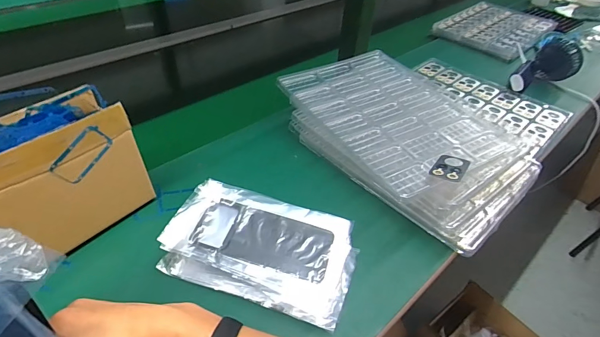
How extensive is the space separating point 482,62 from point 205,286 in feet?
2.569

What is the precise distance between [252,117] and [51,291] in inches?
15.26

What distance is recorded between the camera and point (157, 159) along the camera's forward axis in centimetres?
55.4

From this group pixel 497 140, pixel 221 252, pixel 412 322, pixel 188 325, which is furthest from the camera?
pixel 412 322

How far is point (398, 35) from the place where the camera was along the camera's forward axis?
3.545 ft

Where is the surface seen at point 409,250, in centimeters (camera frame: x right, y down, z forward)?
(13.8, 10.4, 45.6)

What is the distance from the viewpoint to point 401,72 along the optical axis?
2.131 feet

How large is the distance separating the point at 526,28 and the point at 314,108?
746 millimetres

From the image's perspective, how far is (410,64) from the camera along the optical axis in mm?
819

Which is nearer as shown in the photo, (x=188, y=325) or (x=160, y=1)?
(x=188, y=325)

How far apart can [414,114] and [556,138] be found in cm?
27.6

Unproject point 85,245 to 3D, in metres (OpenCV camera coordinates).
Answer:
(-0.261, 0.094, 0.438)

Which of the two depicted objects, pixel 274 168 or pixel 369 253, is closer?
pixel 369 253

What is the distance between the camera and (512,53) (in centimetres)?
85.0

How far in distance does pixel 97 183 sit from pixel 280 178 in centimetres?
24.0

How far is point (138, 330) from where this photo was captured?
0.303 metres

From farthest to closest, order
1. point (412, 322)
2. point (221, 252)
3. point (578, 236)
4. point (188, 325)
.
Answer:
point (578, 236) → point (412, 322) → point (221, 252) → point (188, 325)

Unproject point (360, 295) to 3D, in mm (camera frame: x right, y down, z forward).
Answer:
(69, 144, 406)

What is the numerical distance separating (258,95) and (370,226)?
36.2cm

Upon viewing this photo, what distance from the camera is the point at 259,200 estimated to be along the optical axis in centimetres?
45.4

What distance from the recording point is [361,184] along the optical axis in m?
0.536

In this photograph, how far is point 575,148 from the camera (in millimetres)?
754

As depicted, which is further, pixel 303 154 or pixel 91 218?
pixel 303 154
